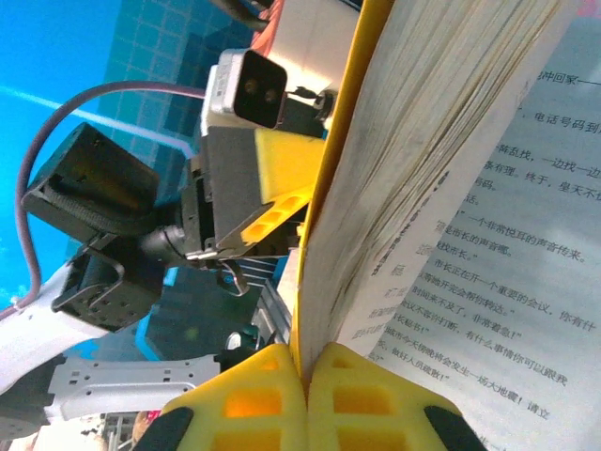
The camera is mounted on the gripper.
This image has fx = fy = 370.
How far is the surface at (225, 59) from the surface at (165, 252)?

~5.5in.

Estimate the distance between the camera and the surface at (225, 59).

~9.2in.

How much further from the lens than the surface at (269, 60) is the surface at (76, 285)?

~2.1in.

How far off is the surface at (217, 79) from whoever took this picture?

~9.4in.

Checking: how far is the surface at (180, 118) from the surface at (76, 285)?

~18.7in.

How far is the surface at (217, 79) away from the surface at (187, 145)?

~19.8in.

